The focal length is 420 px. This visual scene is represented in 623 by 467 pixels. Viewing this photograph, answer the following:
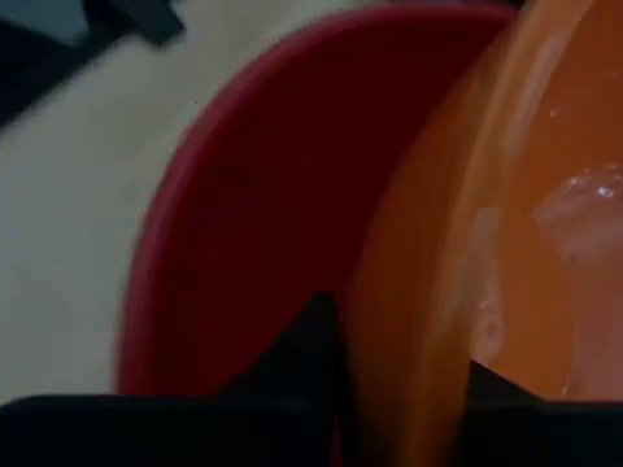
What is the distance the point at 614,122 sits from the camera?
0.456 feet

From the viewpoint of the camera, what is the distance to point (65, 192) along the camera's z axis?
209 mm

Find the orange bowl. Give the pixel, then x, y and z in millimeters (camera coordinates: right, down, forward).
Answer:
[561, 234], at (86, 0, 145)

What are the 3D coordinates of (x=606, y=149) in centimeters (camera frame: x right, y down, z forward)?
(10.1, -2.9, 14.4)

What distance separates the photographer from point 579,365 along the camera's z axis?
145mm

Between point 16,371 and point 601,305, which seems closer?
point 601,305

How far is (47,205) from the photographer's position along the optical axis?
20.4 cm

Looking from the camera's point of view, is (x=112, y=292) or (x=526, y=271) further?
(x=112, y=292)

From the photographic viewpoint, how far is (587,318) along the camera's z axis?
5.77 inches

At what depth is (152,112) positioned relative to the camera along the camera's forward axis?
0.244 m

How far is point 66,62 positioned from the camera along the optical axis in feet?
0.788

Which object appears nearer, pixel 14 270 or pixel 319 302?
pixel 319 302

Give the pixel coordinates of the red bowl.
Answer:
(236, 247)

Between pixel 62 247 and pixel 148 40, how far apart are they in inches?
5.73

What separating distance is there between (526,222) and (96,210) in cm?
19.4

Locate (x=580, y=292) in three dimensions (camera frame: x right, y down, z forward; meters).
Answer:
(0.094, 0.021, 0.146)

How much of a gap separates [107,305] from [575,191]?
0.200 m

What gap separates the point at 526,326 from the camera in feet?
0.457
